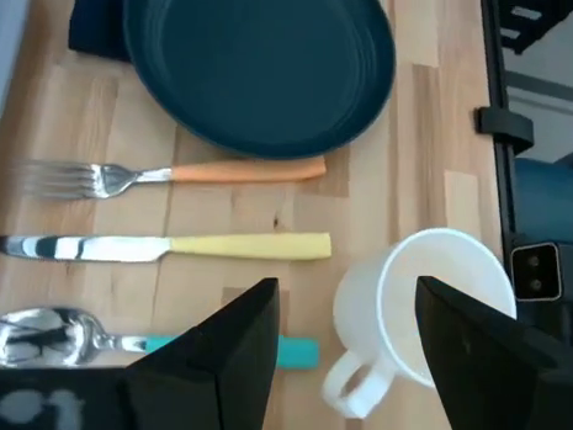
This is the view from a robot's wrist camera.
Turning the picture a quarter turn counterclockwise, is the mug at (398, 302) then below or above the fork at (185, 175)? -> Above
If you ran np.fliplr on the photo, which side would the mug at (398, 302) appear on, left or right? -> Left
If rows were numbered upward starting from the bottom edge, which of the mug at (398, 302) or the fork at (185, 175) would be in a lower-numbered row? -> The mug
Would a line sliding down from the top of the photo reach the mug at (398, 302) before the fork at (185, 175)? -> No
If a marble started at the fork at (185, 175) and rolled straight toward the right edge of the photo, would it cross the photo's centre line? -> Yes
